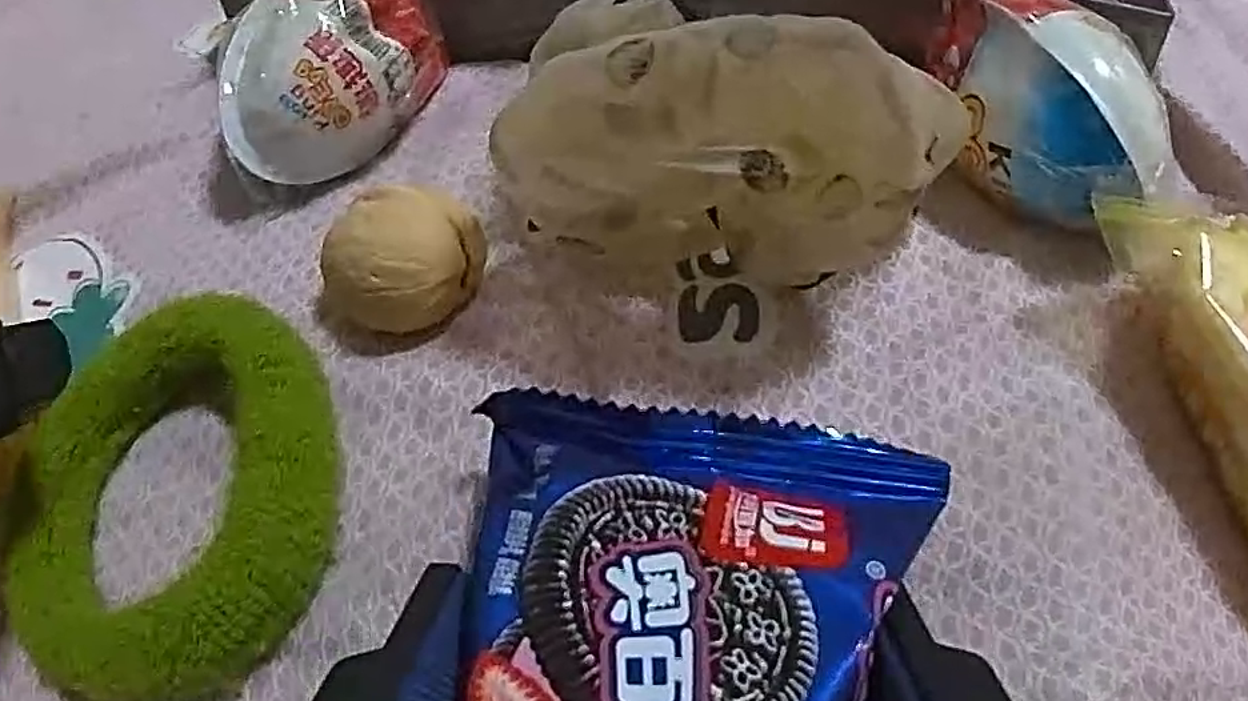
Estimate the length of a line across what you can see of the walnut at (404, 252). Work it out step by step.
Real size ≈ 3.1 cm
Endpoints: (404, 185), (404, 340)
Apparent size = 340 - 185 = 155 px
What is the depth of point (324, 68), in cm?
17.2
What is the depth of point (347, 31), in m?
0.176
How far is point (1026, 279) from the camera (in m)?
0.160
